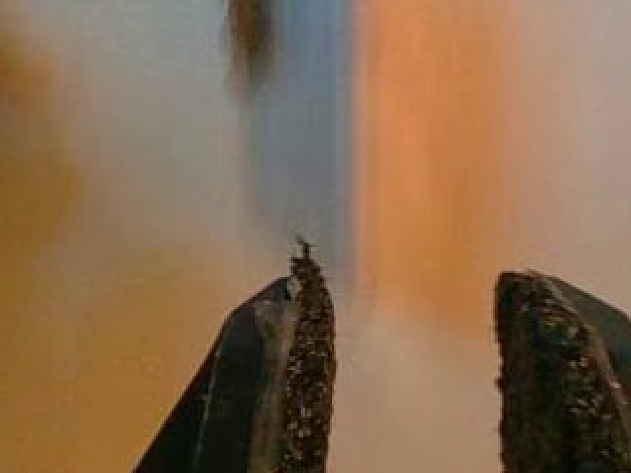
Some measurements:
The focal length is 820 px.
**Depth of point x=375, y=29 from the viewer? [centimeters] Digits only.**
16.5

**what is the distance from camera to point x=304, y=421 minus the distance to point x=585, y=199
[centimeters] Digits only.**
-8.7

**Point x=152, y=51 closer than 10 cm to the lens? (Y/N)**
N

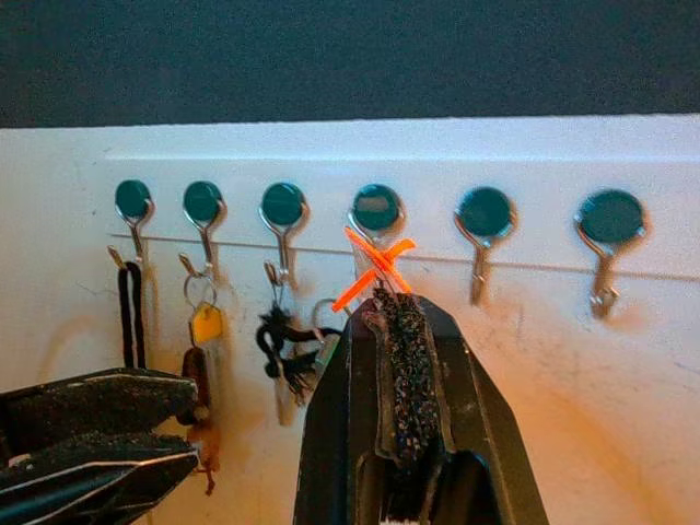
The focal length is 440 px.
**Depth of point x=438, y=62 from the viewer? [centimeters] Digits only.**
15.4

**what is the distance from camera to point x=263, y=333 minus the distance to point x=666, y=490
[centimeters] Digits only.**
4.3

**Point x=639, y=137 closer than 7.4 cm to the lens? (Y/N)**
N

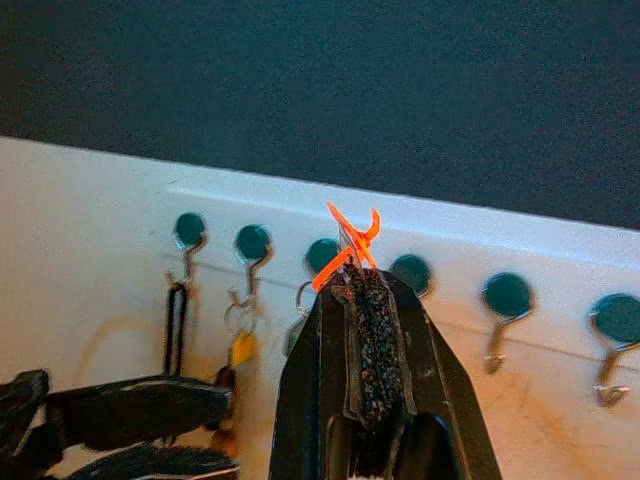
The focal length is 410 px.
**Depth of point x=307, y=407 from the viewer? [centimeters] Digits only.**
6.8

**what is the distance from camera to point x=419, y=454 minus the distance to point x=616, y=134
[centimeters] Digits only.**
-7.6

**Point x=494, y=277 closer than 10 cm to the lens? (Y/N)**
N

